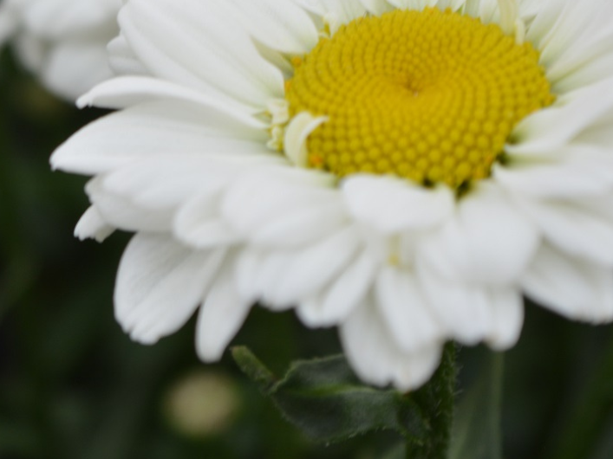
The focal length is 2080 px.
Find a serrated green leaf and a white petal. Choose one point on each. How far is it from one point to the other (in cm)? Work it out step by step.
Serrated green leaf: at (332, 399), depth ≈ 17.9 cm
White petal: at (198, 45), depth ≈ 18.2 cm
Offset in the image plane ≈ 3.3 cm
Depth offset = 18.2 - 17.9 = 0.3 cm
Straight-line distance = sqrt(offset in the image plane^2 + depth offset^2) = sqrt(3.3^2 + 0.3^2) = 3.3 cm
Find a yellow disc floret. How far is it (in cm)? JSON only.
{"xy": [416, 96], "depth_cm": 18.3}
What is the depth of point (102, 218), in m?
0.175
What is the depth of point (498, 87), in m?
0.180
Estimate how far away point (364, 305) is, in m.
0.168
